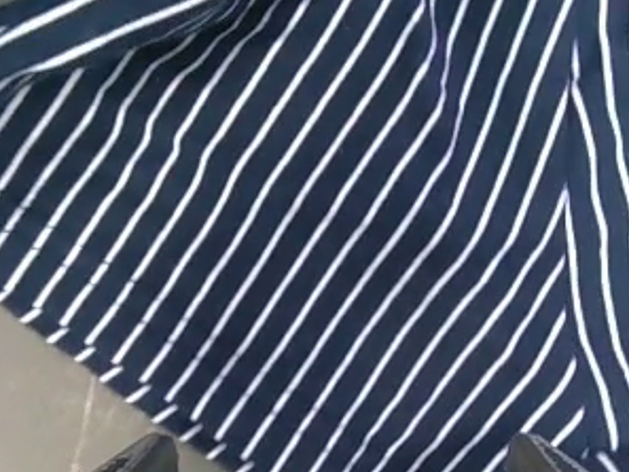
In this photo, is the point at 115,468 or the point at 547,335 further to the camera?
the point at 547,335

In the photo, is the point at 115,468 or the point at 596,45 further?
the point at 596,45

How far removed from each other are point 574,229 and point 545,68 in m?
0.032

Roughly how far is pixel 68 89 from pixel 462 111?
0.077 metres

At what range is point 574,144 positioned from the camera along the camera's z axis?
0.165m

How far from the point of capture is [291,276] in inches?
6.52

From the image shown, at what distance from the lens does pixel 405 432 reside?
163 mm

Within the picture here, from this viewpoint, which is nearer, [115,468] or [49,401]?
[115,468]

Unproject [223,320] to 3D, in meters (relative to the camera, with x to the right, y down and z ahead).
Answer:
(-0.018, 0.017, 0.166)

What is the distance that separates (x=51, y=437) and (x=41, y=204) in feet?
0.154

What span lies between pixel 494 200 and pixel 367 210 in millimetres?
25

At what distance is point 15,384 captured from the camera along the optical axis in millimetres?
169

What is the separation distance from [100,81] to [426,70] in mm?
63

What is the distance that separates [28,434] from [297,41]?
9.5cm

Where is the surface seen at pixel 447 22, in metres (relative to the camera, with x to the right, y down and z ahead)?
(0.026, -0.042, 0.168)

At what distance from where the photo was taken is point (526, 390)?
0.163 metres

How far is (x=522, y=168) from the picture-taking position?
0.165m

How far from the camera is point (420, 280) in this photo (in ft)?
0.539

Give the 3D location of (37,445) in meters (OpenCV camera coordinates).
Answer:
(-0.057, 0.043, 0.169)

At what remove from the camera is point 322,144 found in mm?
164

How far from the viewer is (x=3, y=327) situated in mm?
170
